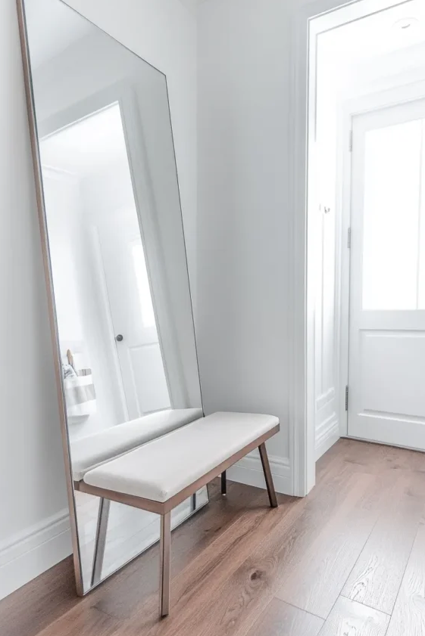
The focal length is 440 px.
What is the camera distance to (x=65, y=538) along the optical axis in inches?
61.8

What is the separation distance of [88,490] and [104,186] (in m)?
1.06

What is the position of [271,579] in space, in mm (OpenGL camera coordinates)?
(190, -839, -1430)

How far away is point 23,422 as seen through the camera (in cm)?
144

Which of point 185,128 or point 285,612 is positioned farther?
point 185,128

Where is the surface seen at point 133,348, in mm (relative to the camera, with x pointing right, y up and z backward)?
(-302, -116, -1707)

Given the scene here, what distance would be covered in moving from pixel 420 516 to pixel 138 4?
97.7 inches

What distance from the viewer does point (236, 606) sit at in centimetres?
130

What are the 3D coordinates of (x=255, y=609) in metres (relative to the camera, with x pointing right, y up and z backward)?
(0.13, -0.84, -1.29)

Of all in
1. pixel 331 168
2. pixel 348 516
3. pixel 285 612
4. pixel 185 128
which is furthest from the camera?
pixel 331 168

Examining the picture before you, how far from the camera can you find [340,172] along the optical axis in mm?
2757

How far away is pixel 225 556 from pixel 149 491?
1.66 ft

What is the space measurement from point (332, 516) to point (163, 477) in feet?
2.99

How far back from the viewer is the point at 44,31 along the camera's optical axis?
1.43 metres

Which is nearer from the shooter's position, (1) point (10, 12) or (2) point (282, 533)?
(1) point (10, 12)

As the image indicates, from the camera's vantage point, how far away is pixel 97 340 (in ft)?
5.10

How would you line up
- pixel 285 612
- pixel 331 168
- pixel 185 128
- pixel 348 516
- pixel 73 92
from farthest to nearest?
pixel 331 168
pixel 185 128
pixel 348 516
pixel 73 92
pixel 285 612

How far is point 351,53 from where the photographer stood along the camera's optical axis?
254cm

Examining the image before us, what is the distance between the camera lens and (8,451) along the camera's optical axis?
4.57 feet

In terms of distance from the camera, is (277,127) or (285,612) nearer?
(285,612)

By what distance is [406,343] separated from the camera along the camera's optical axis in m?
2.63

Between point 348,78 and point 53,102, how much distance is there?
1980 millimetres

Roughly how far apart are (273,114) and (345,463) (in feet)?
6.04
